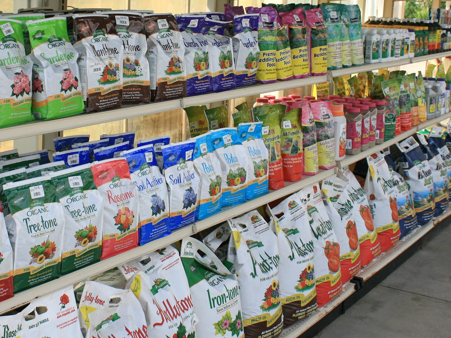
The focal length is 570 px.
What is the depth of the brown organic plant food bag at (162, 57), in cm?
250.2
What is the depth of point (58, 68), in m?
2.047
